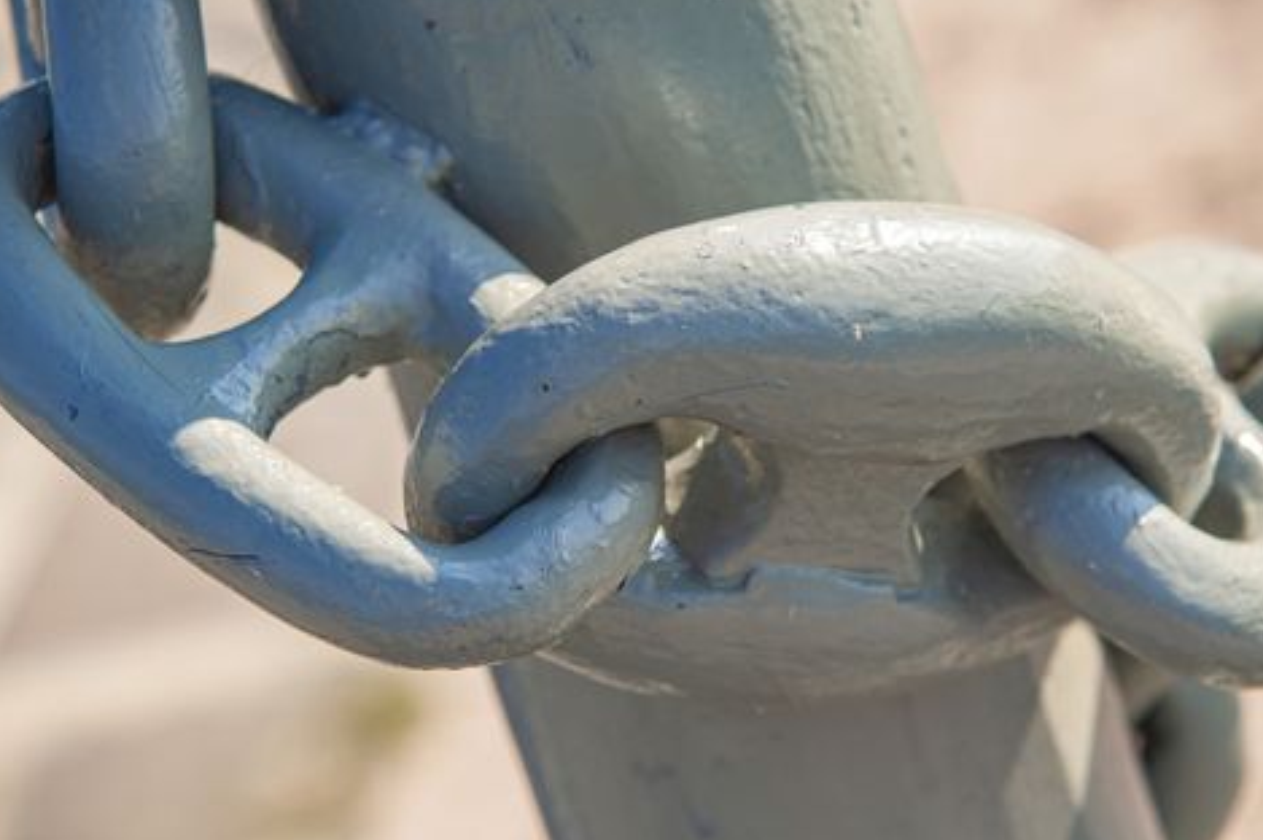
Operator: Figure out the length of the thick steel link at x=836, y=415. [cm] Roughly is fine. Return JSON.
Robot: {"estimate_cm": 14}
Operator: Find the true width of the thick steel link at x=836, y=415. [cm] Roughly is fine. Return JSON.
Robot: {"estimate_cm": 9}
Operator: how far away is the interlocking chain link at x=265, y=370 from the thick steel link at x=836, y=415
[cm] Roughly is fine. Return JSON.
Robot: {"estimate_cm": 11}
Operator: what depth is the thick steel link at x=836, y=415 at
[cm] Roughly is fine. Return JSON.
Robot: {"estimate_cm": 70}
